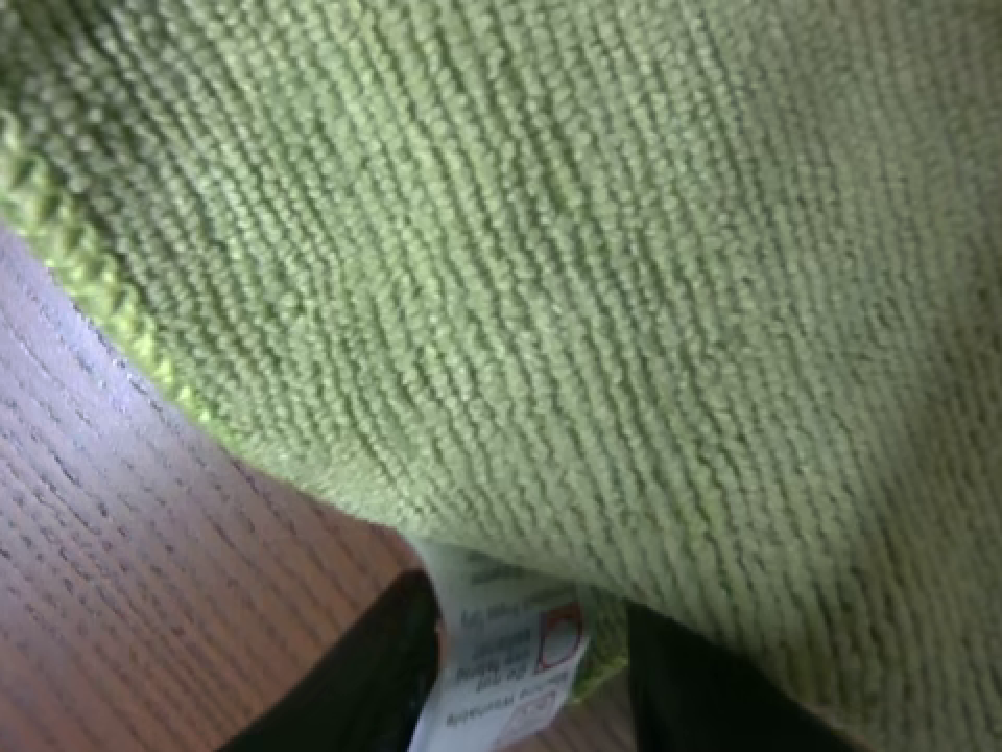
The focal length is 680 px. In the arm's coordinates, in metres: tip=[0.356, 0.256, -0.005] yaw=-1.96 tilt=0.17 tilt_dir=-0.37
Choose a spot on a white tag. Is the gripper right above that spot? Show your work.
White tag: at (514, 613)
Spot straight below the gripper: (522, 621)
Offset right in the image ≈ -0.001 m
Offset up in the image ≈ 0.008 m
Image right, in the arm's axes = (cos(yaw), sin(yaw)) = (cos(-1.96), sin(-1.96)) = (-0.379, -0.925)
Image up, in the arm's axes = (-sin(yaw), cos(yaw)) = (0.925, -0.379)
Move = offset right × image right + offset up × image up = -0.001 × (-0.379, -0.925) + 0.008 × (0.925, -0.379) = (0.008, -0.002) m
Goal = tip + move = (0.356, 0.256) + (0.008, -0.002) = (0.364, 0.254) m
Distance to move = √(0.008² + (-0.002)²) = 0.008 m
Lined up (within 0.02 m)? 0.008 < 0.02, so yes
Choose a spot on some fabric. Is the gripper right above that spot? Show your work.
Fabric: at (677, 291)
Spot straight below the gripper: (522, 621)
Offset right in the image ≈ 0.015 m
Offset up in the image ≈ 0.048 m
Image right, in the arm's axes = (cos(yaw), sin(yaw)) = (cos(-1.96), sin(-1.96)) = (-0.379, -0.925)
Image up, in the arm's axes = (-sin(yaw), cos(yaw)) = (0.925, -0.379)
Move = offset right × image right + offset up × image up = 0.015 × (-0.379, -0.925) + 0.048 × (0.925, -0.379) = (0.039, -0.032) m
Goal = tip + move = (0.356, 0.256) + (0.039, -0.032) = (0.395, 0.224) m
Distance to move = √(0.039² + (-0.032)²) = 0.050 m
Lined up (within 0.02 m)? 0.050 ≥ 0.02, so no
